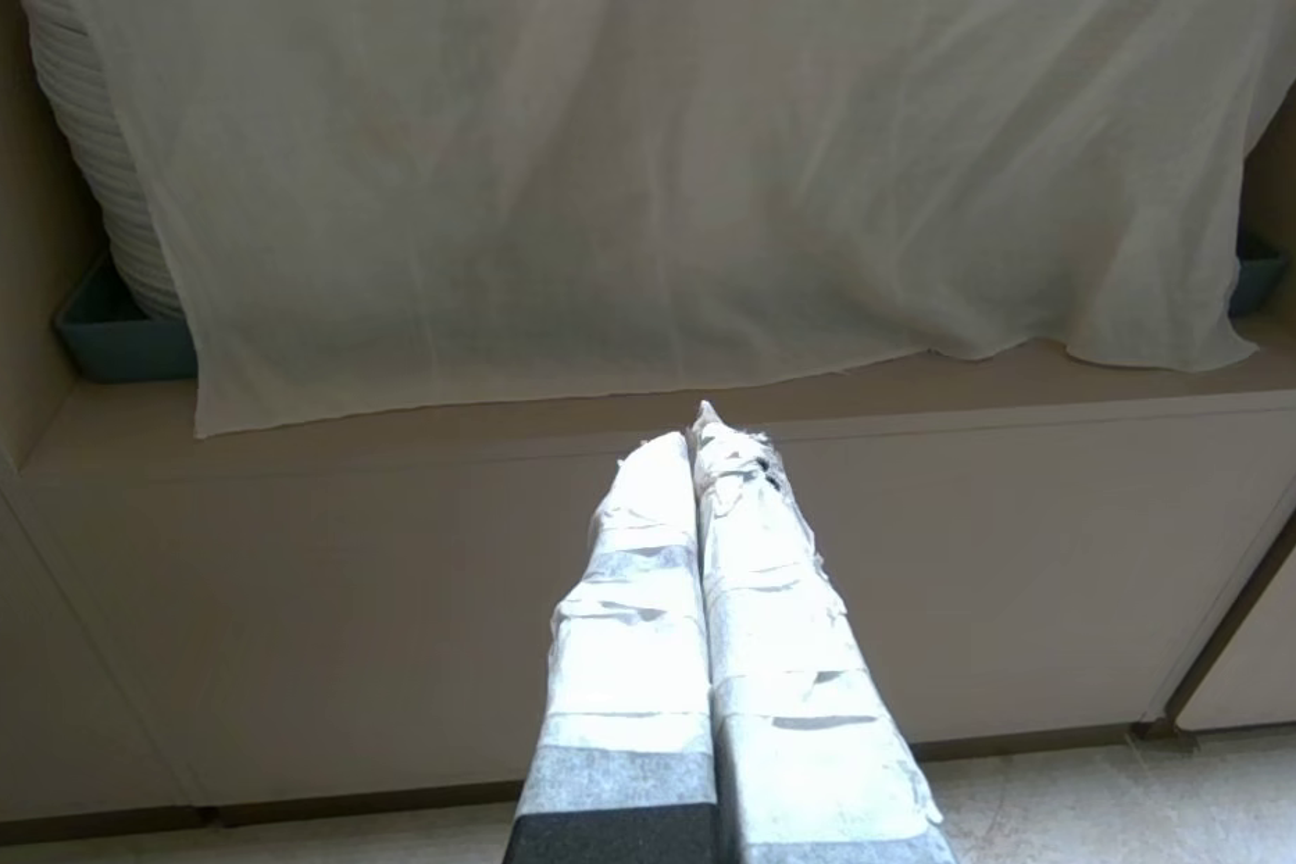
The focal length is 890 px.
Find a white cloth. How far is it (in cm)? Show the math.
Location: (507, 199)
Edges: (153, 218), (1235, 218)
Span in pixels = 1235 - 153 = 1082 px
Physical span: about 64.6 cm
Depth = focal length * physical span / span in pixels = 890 * 64.6 / 1082 = 53.1 cm
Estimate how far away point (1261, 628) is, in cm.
69.7
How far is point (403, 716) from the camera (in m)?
0.695
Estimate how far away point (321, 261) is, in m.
0.530
